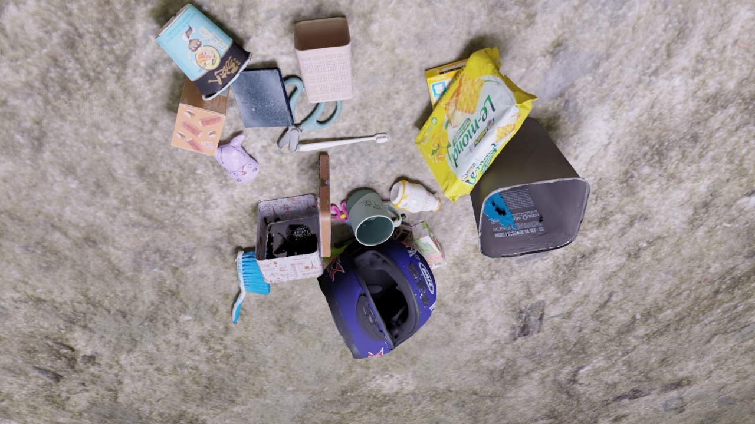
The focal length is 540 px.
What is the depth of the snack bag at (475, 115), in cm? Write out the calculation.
Edges: (496, 48), (452, 200)
Real size across the line of sight ≈ 28.2 cm
Apparent size = √((496 - 452)² + (200 - 48)²) = 158 px
Depth = focal length × real size / apparent size = 540 × 28.2 / 158 = 96.4 cm
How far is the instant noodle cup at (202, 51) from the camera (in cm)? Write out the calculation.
Edges: (169, 20), (232, 83)
Real size across the line of sight ≈ 14.3 cm
Apparent size = √((232 - 169)² + (83 - 20)²) = 89 px
Depth = focal length × real size / apparent size = 540 × 14.3 / 89 = 86.8 cm
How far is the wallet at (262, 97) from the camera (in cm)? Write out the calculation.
Edges: (234, 97), (288, 97)
Real size across the line of sight ≈ 9.7 cm
Apparent size = 288 - 234 = 54 px
Depth = focal length × real size / apparent size = 540 × 9.7 / 54 = 97.0 cm
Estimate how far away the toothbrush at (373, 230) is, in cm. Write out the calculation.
Edges: (333, 219), (404, 214)
Real size across the line of sight ≈ 16.7 cm
Apparent size = √((404 - 333)² + (219 - 214)²) = 71 px
Depth = focal length × real size / apparent size = 540 × 16.7 / 71 = 127.0 cm
